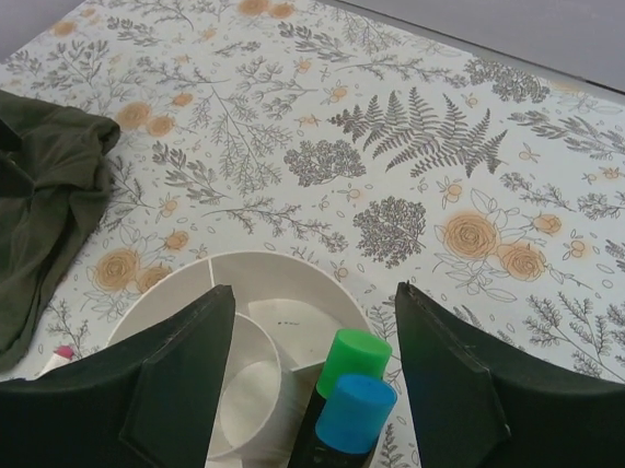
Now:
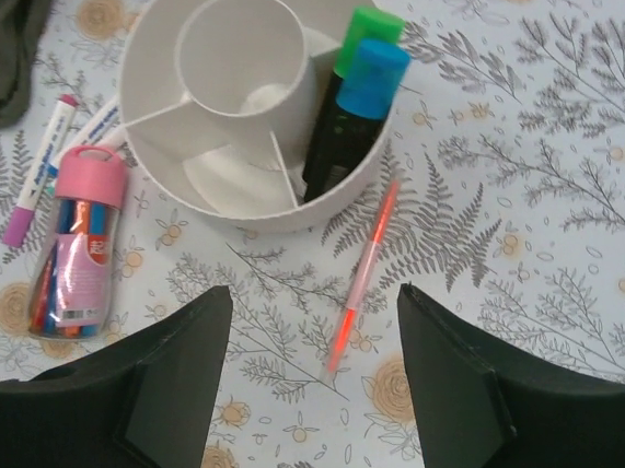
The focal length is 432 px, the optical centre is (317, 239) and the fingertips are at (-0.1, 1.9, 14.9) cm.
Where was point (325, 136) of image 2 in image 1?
[304, 461]
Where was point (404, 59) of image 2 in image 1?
[389, 402]
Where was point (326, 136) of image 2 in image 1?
[305, 461]
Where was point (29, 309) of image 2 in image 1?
out of view
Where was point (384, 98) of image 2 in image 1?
[369, 437]
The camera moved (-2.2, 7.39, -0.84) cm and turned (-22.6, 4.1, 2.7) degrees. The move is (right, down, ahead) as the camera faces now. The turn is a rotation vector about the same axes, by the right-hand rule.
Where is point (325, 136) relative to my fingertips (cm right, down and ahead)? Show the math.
Same point in image 1: (304, 461)
Lens distortion: small
Without the rotation = (304, 461) rotated by (22.6, -4.1, -2.7) degrees = (281, 275)
Parallax in y = 275 - 136 = 139 px
Pixels from centre = 275 - 239 = 36 px
Depth = (focal length * move down - pixels from centre * move ahead) / parallax = (432 * 7.39 - 36 * (-0.84)) / 139 = (3192.48 - (-30.24)) / 139 = 3222.72 / 139 = 23.2 cm
Right of the camera = (x - centre x) * depth / focal length = (325 - 317) * 23.2 / 432 = 0.4 cm
Down from the camera = (y - centre y) * depth / focal length = (136 - 239) * 23.2 / 432 = -5.5 cm
From the fingertips = (right, down, depth) - fingertips = (0.4, -5.5, 23.2) - (-0.1, 1.9, 14.9) = (0.5, -7.4, 8.3) cm
If I closed now, would that point be between the fingertips? no
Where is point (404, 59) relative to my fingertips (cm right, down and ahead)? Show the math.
Same point in image 1: (389, 402)
Lens distortion: small
Without the rotation = (389, 402) rotated by (22.6, -4.1, -2.7) degrees = (357, 221)
Parallax in y = 221 - 59 = 162 px
Pixels from centre = 221 - 239 = -18 px
Depth = (focal length * move down - pixels from centre * move ahead) / parallax = (432 * 7.39 - (-18) * (-0.84)) / 162 = (3192.48 - 15.12) / 162 = 3177.36 / 162 = 19.6 cm
Right of the camera = (x - centre x) * depth / focal length = (404 - 317) * 19.6 / 432 = 3.9 cm
Down from the camera = (y - centre y) * depth / focal length = (59 - 239) * 19.6 / 432 = -8.2 cm
From the fingertips = (right, down, depth) - fingertips = (3.9, -8.2, 19.6) - (-0.1, 1.9, 14.9) = (4.0, -10.1, 4.7) cm
If I closed now, would that point be between the fingertips? no
